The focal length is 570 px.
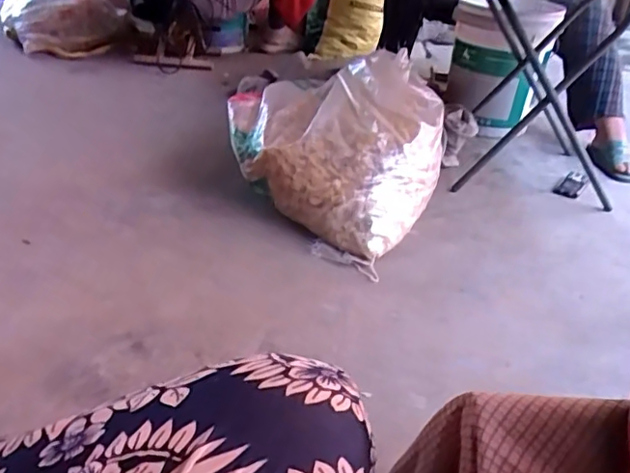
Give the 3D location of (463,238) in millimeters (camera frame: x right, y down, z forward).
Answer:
(334, 5, 1270)

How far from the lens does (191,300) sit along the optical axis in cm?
96.5

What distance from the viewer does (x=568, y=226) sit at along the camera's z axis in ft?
4.145

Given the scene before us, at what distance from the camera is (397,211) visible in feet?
3.686

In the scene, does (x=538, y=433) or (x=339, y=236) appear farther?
(x=339, y=236)

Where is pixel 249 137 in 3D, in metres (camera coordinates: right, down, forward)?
(-0.144, -0.216, 1.238)

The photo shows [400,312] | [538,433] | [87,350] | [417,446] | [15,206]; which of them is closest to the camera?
[538,433]

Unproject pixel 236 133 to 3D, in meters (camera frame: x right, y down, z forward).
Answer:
(-0.176, -0.232, 1.276)

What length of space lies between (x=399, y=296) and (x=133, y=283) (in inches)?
18.82

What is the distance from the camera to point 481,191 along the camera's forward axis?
1.436 m

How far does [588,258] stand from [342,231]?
0.507m

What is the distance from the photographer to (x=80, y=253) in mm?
1107

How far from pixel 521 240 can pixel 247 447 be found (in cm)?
110.8

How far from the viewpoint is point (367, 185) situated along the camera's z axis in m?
1.117

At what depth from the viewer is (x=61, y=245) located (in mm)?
1125

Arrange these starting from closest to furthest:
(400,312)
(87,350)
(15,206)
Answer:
(87,350)
(400,312)
(15,206)

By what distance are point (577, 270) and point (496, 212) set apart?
0.940 ft

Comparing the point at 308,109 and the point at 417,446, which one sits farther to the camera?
the point at 308,109

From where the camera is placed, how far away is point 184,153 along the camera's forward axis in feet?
5.336

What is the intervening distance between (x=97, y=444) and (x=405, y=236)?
974 millimetres

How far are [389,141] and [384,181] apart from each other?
112 mm

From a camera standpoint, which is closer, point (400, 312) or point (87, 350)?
point (87, 350)

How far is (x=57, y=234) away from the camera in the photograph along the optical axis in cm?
114.9
